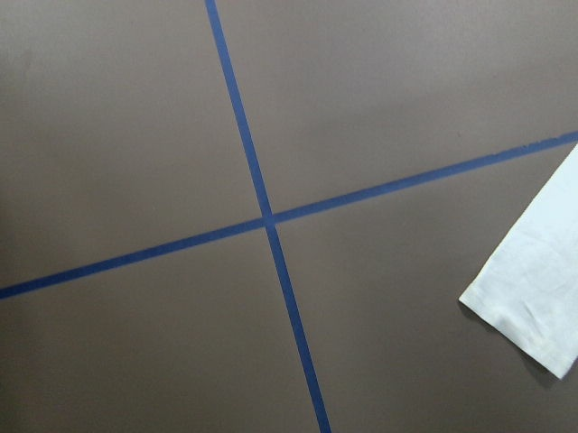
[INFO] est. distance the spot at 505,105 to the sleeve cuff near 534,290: 18.5 cm
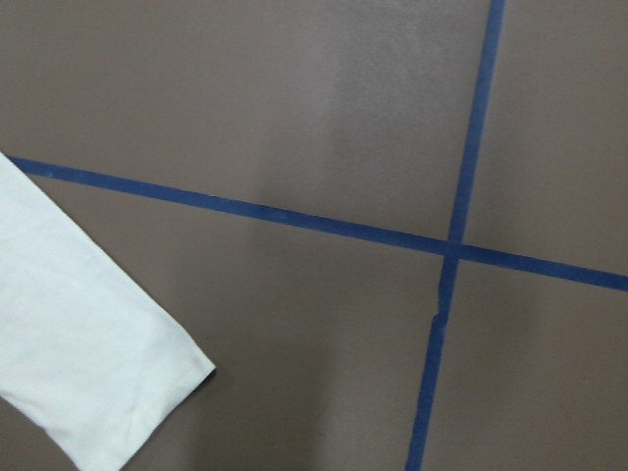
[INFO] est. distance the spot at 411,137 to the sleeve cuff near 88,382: 28.0 cm
